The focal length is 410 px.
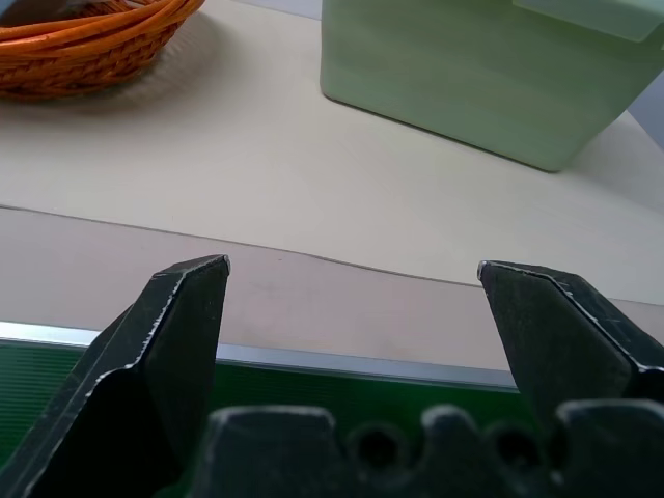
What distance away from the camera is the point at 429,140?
33.4 centimetres

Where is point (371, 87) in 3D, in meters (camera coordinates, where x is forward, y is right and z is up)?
(0.300, 0.033, 0.119)

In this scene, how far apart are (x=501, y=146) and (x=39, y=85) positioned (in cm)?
30.6

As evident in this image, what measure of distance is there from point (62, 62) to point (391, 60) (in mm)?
201

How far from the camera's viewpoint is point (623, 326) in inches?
2.51

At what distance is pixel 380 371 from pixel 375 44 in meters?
0.237

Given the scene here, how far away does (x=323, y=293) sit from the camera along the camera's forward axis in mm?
205

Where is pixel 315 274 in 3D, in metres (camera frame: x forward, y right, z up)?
(0.213, -0.006, -0.013)

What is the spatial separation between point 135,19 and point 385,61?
0.527ft

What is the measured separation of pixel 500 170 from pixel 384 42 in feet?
0.448

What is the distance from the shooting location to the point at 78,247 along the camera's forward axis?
0.196m

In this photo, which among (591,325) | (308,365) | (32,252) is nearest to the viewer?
(591,325)

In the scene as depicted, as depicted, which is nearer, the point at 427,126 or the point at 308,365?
the point at 308,365

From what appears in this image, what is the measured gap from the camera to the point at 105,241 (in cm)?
20.1

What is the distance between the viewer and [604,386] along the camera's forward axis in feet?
0.203

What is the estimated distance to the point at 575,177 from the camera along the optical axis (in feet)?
1.130

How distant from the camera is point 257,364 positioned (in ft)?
0.387

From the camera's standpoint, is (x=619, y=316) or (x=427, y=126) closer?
(x=619, y=316)

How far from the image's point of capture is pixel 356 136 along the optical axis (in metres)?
0.319

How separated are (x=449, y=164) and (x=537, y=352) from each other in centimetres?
26.1

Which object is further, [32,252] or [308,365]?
[32,252]

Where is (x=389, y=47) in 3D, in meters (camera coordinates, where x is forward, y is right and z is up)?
(0.279, 0.043, 0.138)

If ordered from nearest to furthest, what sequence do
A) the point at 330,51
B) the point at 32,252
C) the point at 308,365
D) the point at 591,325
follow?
the point at 591,325
the point at 308,365
the point at 32,252
the point at 330,51
